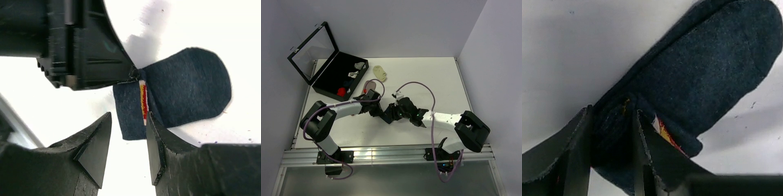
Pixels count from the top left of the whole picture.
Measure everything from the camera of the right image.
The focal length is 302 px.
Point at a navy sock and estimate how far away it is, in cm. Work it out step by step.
Location: (710, 62)
Endpoints: (601, 175), (771, 1)
Apparent span = sqrt((771 - 601)**2 + (175 - 1)**2) = 243 px
Real span ~ 13.2 cm
Depth = focal length * real span / apparent span = 302 * 13.2 / 243 = 16.4 cm
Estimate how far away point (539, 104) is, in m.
0.141
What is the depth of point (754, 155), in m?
0.268
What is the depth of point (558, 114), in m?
0.149
